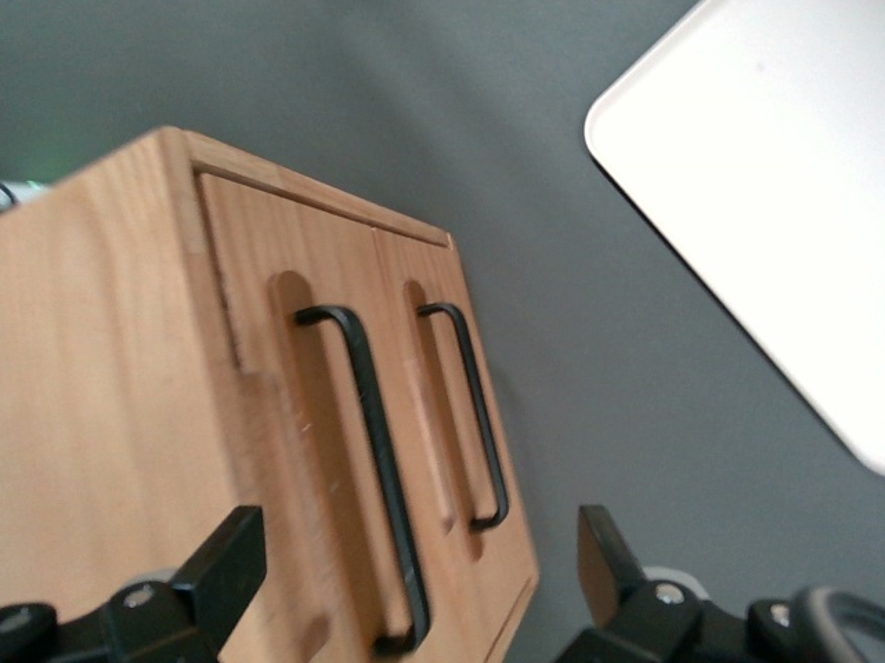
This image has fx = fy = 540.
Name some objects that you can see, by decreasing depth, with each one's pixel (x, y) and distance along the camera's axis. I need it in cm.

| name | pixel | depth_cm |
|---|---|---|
| white rectangular panel | [751, 134] | 41.8 |
| wooden cabinet | [194, 328] | 19.9 |

